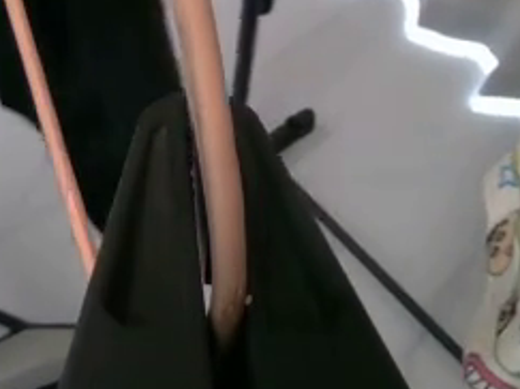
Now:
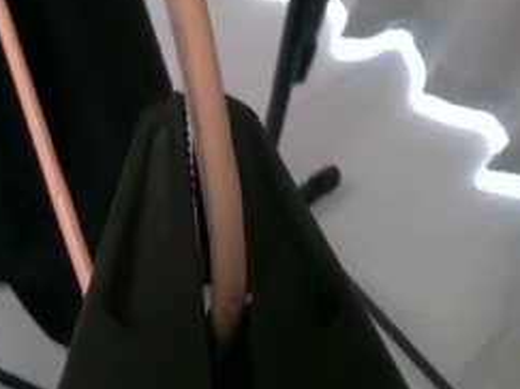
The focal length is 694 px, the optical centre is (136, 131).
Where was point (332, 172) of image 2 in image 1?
[307, 115]
